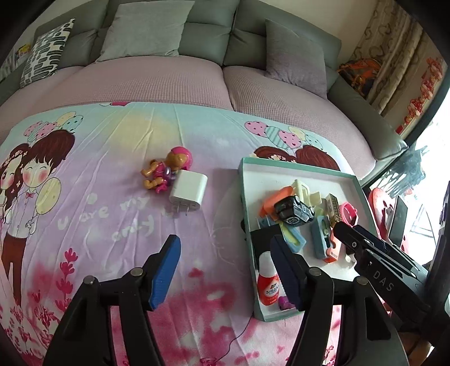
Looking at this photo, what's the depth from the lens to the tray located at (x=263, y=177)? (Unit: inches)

Approximately 11.3in.

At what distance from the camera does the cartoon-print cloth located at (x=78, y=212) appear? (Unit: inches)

Approximately 7.0in.

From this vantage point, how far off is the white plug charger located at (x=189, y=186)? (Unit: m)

Approximately 0.220m.

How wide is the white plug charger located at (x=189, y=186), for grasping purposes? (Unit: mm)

Approximately 41mm.

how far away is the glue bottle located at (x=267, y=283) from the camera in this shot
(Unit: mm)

Approximately 159mm.

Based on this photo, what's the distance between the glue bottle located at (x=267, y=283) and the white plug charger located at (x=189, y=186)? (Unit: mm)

Approximately 150mm.

